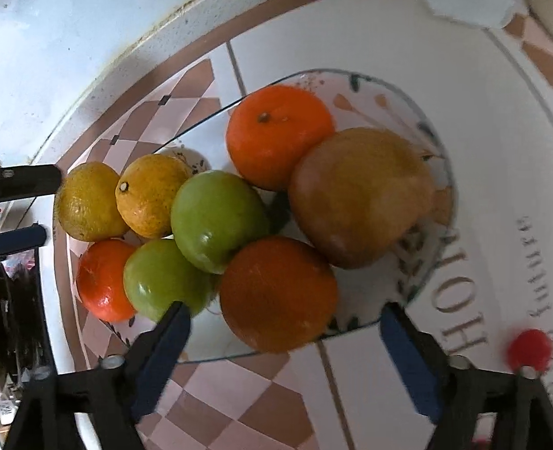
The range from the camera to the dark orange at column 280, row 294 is 0.102 meters.
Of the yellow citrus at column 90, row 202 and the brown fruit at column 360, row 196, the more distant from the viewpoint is the yellow citrus.
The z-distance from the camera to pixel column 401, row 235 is 0.100 meters.
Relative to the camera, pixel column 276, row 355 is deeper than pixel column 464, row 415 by 0.120 meters.
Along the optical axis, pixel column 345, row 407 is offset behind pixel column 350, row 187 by 0.046 meters.
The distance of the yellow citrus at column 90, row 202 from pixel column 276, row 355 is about 0.163 meters.
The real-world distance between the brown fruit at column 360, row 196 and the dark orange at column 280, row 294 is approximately 0.047 meters.
